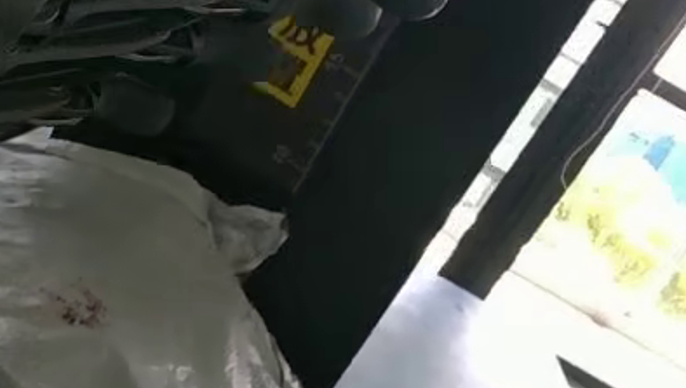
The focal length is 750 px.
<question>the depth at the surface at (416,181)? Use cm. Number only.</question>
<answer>27.3</answer>
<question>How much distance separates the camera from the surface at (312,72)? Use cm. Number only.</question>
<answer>26.2</answer>
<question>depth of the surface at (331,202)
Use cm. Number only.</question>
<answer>27.2</answer>
